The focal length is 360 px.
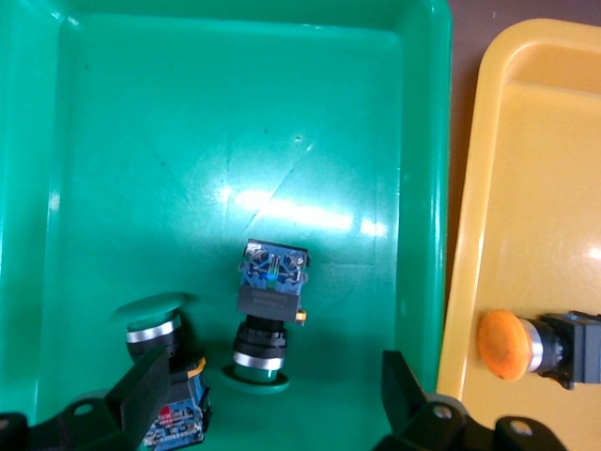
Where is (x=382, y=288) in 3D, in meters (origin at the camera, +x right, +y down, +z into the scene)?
(0.049, 0.038, 0.222)

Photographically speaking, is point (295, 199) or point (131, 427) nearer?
point (131, 427)

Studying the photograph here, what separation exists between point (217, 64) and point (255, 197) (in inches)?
3.39

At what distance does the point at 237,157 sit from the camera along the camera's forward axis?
8.72 inches

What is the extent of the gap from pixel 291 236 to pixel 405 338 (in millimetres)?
92

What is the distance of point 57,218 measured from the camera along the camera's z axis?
21.6cm

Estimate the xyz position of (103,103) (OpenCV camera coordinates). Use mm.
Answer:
(-121, -75, 219)

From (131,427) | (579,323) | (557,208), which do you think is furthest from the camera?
(557,208)

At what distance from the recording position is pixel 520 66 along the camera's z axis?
0.215 metres

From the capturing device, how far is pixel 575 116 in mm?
231

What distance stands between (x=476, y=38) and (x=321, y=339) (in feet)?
0.706

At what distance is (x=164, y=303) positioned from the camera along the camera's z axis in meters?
0.198

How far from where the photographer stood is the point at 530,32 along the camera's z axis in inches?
7.94

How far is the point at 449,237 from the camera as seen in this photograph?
8.23 inches

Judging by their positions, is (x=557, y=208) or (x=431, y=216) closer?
(x=431, y=216)

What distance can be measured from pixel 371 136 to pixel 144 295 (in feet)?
0.553

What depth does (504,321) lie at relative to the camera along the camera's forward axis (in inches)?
7.97

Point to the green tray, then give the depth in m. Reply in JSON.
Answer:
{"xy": [236, 141], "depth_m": 0.222}
